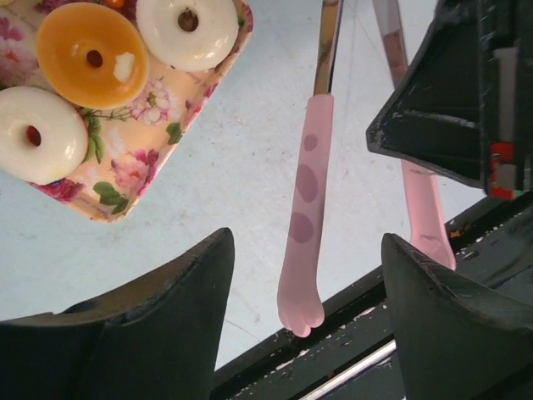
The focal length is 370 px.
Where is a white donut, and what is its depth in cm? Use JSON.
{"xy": [24, 107], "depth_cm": 25.0}
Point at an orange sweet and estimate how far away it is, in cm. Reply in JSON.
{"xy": [89, 41], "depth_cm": 24.4}
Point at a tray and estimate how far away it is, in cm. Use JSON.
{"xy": [136, 132], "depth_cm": 29.4}
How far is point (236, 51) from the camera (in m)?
0.277
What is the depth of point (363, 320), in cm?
37.1
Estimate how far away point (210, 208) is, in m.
0.322
